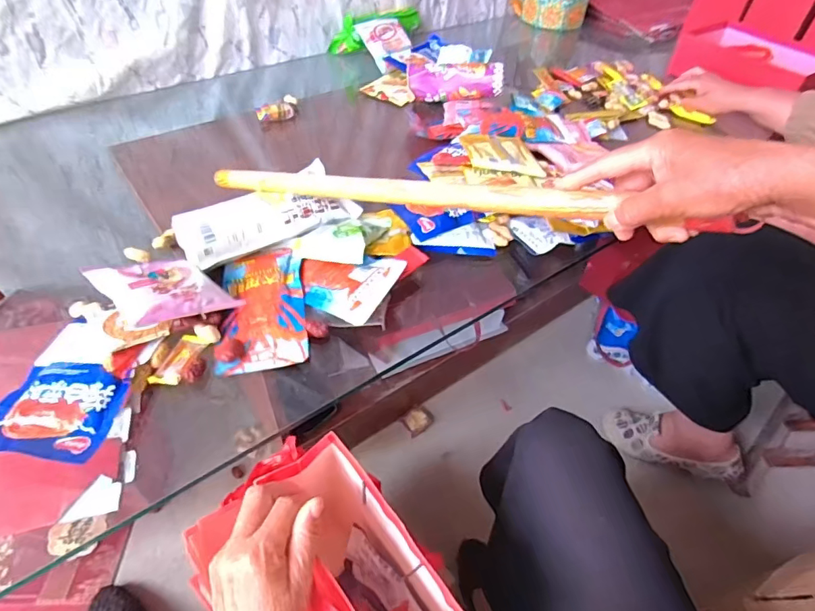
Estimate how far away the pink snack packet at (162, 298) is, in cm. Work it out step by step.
Edge pixels: (83, 272), (241, 304)
True span ≈ 17.8 cm
Span in pixels = sqrt((241 - 83)^2 + (304 - 272)^2) = 161 px
Focal length ≈ 490 px
Depth = focal length * true span / span in pixels = 490 * 17.8 / 161 = 54.2 cm
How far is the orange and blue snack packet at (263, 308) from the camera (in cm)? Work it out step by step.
Edge pixels: (263, 252), (263, 371)
True span ≈ 13.8 cm
Span in pixels = 371 - 252 = 119 px
Depth = focal length * true span / span in pixels = 490 * 13.8 / 119 = 56.8 cm
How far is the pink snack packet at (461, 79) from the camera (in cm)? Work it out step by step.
Edge pixels: (407, 79), (504, 79)
True span ≈ 18.0 cm
Span in pixels = 504 - 407 = 97 px
Depth = focal length * true span / span in pixels = 490 * 18.0 / 97 = 90.9 cm
